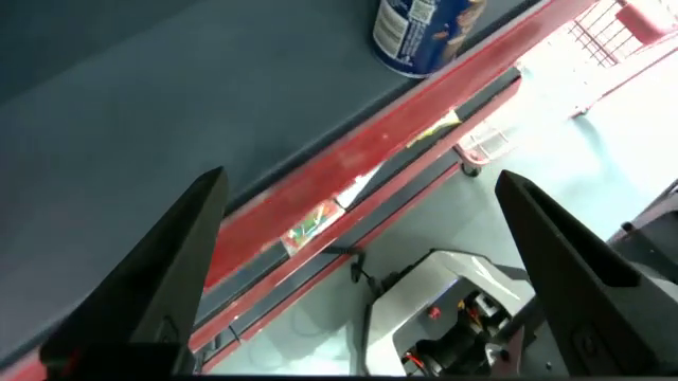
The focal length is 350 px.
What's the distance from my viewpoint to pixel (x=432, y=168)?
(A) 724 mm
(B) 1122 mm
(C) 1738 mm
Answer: (B) 1122 mm
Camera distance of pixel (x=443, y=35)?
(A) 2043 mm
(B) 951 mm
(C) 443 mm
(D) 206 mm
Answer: (D) 206 mm
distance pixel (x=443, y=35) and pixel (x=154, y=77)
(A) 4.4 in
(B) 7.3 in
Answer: (B) 7.3 in
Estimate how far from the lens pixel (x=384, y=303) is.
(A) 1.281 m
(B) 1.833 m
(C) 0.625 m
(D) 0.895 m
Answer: (D) 0.895 m
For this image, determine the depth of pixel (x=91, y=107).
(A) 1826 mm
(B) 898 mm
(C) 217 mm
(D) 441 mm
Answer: (C) 217 mm
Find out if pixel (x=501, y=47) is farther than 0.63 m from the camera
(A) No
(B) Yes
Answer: (A) No
